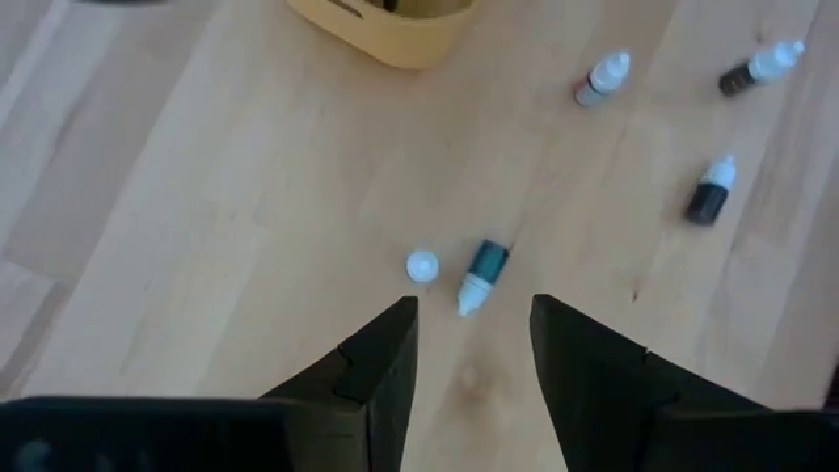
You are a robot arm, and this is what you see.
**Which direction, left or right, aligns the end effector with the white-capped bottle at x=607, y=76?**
right

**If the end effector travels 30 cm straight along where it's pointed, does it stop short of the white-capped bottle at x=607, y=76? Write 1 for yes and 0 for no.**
0

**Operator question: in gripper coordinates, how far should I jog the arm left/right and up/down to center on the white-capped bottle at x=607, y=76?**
9.8 cm to the right, 6.1 cm up

